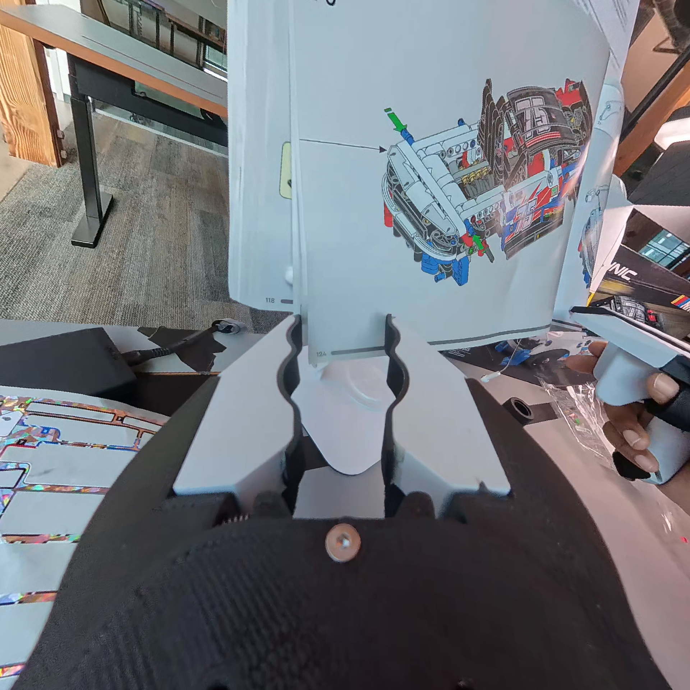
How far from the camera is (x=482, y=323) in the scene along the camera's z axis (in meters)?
0.190

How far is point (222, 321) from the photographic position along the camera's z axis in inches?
13.52

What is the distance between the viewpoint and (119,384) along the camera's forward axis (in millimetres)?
229

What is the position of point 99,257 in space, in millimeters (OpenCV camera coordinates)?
(-1098, -393, 1296)

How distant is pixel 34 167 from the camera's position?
5.113ft

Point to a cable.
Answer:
(160, 352)

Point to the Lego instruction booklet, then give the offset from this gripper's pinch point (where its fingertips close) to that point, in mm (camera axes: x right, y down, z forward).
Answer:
(429, 187), offset (43, -65, -6)

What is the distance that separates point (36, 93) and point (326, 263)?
7.554ft

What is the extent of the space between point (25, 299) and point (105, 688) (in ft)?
4.831

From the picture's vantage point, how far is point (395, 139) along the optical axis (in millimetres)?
133

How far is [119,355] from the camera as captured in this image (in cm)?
24.6

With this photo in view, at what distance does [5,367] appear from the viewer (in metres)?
0.205

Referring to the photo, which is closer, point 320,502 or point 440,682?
point 440,682

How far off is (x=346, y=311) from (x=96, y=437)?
0.200 meters

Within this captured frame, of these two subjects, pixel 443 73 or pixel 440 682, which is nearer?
pixel 440 682

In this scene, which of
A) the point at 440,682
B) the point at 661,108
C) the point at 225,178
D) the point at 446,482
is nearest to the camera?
the point at 440,682

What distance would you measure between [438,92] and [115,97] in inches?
54.58

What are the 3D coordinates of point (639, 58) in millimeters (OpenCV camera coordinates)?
(3596, -3499, 3539)

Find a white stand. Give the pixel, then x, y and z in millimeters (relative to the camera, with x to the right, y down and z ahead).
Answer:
(336, 418), at (-10, 81, 320)

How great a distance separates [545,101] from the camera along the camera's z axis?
172mm
